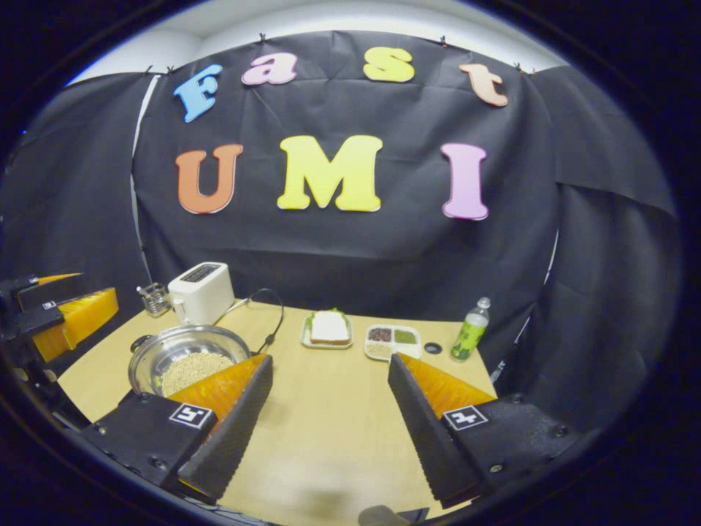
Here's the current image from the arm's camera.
Distance from camera: which is greater, the sandwich at pixel (x=328, y=329) or the pot at pixel (x=188, y=358)?
sandwich
Calculate the distance from the sandwich at pixel (x=328, y=329) to the green bottle at pixel (x=469, y=339). Give it in cm. Digits only.
38.2
Looking at this photo, what's the depth of the wooden counter at pixel (x=336, y=408) (cm)? Digits only.
40.5
What distance is the surface at (x=374, y=325) from the camera at (cm)? Digits only.
69.3
What's the distance from my viewpoint to the green bottle at pixel (x=469, y=339) (cm)? Digits only.
51.0
Depth of the surface at (x=309, y=102) from the viewer (cm)? Digits only.
66.5
Depth-wise, the surface at (x=455, y=299) or the surface at (x=172, y=326): which comes first?
surface at (x=172, y=326)
What's the camera's distance to the surface at (x=262, y=256) (cm)? Digits only.
84.0
